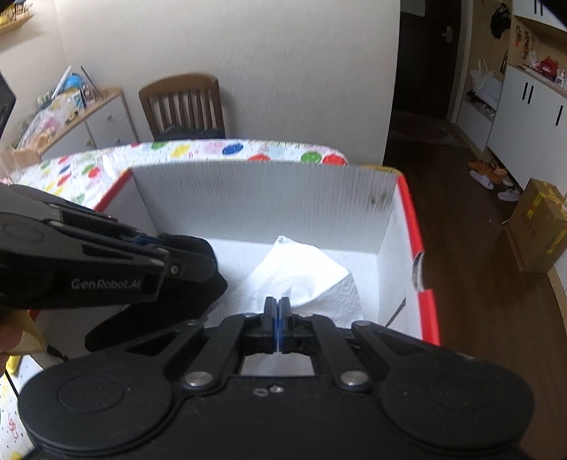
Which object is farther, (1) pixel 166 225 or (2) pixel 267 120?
(2) pixel 267 120

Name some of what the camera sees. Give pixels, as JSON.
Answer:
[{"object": "folded white paper towel", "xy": [301, 276]}]

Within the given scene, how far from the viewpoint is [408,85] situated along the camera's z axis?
2.04m

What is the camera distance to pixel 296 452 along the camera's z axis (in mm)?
35

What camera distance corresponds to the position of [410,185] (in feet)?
5.02

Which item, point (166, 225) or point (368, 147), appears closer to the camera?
point (166, 225)

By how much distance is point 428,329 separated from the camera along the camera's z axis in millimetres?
118

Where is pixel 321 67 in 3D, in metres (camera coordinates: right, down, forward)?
(0.176, -0.708, 0.890)

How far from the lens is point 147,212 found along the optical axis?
0.957 ft

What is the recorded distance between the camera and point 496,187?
1.50 metres

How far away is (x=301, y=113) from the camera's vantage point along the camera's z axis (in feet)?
3.48

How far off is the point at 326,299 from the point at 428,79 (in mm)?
2846

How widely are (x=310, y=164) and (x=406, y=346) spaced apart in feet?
0.58

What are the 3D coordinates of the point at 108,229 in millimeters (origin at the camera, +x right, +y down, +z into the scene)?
(-111, -8, 147)

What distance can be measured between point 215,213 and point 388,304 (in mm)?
195

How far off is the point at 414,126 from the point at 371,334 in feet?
8.57

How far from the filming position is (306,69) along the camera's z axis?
2.978ft

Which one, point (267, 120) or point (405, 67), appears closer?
point (267, 120)
